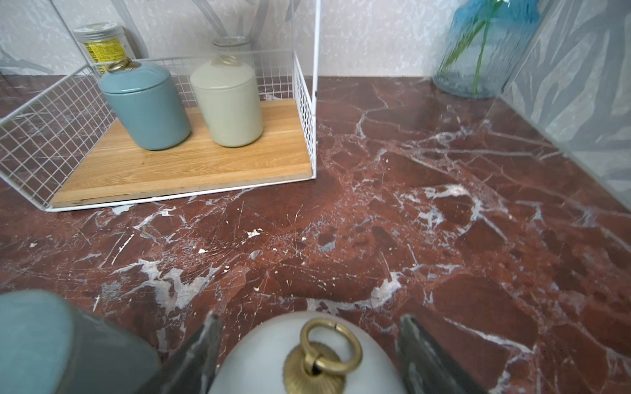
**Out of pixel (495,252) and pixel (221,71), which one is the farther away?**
pixel (221,71)

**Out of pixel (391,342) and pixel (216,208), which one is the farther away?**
pixel (216,208)

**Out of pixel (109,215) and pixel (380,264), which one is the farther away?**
pixel (109,215)

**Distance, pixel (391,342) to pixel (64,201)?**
353 mm

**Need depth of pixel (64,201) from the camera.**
243 mm

